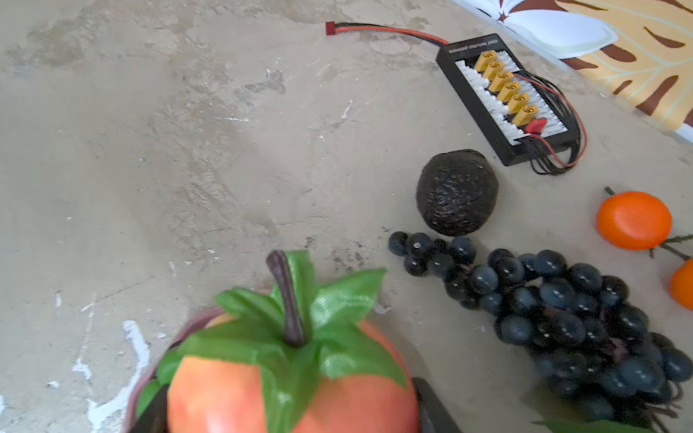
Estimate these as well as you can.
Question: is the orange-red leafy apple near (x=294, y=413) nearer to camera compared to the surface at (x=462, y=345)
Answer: Yes.

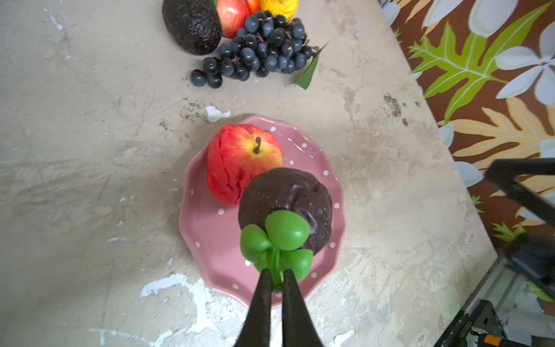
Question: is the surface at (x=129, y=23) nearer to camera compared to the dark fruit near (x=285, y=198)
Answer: No.

